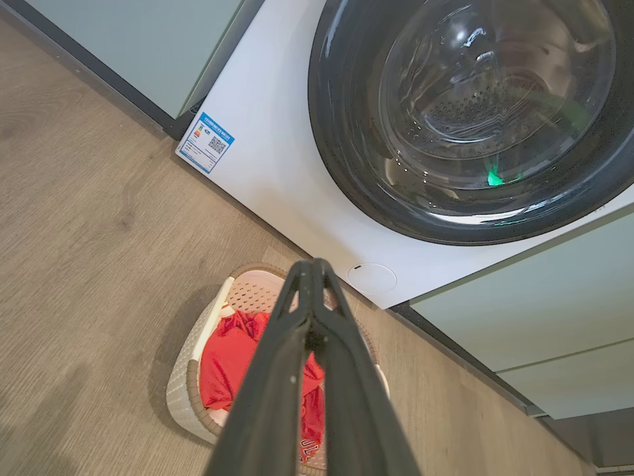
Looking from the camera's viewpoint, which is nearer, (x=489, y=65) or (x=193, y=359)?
(x=193, y=359)

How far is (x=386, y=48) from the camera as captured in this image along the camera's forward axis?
42.5 centimetres

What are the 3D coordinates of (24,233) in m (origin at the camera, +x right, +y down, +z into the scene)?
(-0.400, -0.006, 0.432)

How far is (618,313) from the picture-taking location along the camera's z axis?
713 millimetres

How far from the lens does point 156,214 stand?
22.68 inches

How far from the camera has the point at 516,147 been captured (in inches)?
19.22

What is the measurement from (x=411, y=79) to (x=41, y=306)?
584 mm

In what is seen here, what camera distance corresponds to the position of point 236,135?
56.7 cm

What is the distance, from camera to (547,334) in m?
0.809

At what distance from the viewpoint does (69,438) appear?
0.366m

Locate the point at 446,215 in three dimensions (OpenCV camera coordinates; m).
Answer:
(0.220, -0.039, 0.549)

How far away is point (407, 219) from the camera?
1.850 feet

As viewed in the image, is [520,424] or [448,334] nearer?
[448,334]

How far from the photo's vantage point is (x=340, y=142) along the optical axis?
50.1cm

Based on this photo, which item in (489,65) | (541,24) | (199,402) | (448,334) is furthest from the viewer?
(448,334)

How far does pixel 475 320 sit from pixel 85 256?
2.738 feet

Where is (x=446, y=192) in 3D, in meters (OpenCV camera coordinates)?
(0.215, -0.076, 0.536)

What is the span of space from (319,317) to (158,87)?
1.994ft

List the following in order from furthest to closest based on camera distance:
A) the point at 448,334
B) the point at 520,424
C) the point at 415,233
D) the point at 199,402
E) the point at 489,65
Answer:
the point at 520,424, the point at 448,334, the point at 415,233, the point at 489,65, the point at 199,402

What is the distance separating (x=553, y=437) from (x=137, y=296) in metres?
1.570

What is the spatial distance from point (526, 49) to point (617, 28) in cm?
9.4

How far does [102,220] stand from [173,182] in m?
0.158
